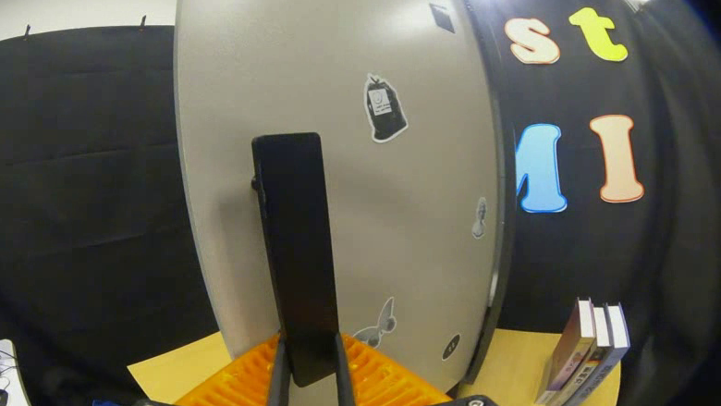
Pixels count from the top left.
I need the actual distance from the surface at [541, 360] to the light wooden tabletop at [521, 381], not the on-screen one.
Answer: 0.096 m
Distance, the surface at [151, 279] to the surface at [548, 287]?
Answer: 1.372 m
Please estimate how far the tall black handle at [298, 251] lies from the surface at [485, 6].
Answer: 1.327 m
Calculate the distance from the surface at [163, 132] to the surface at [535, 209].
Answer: 1.314 m
